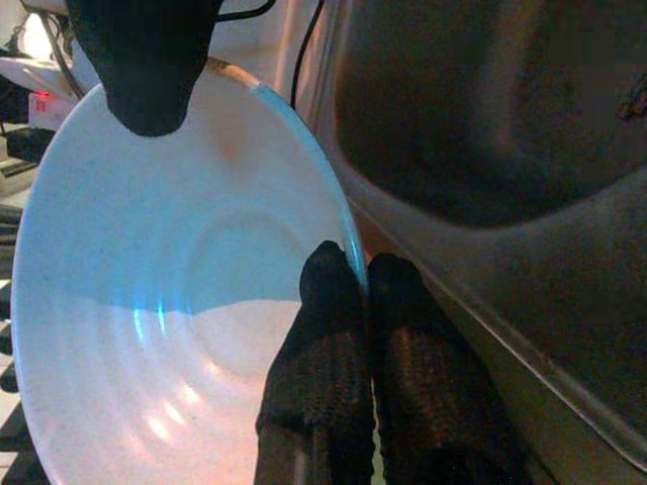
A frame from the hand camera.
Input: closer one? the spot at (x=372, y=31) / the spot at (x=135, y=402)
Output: The spot at (x=135, y=402).
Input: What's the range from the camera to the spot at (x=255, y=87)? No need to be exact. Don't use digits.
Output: One hundred three millimetres.
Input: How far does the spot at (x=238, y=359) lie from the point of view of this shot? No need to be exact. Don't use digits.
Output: One hundred sixty-five millimetres.
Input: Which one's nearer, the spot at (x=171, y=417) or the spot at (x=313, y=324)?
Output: The spot at (x=313, y=324).
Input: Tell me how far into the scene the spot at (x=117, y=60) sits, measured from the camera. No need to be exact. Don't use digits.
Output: Ninety-seven millimetres.
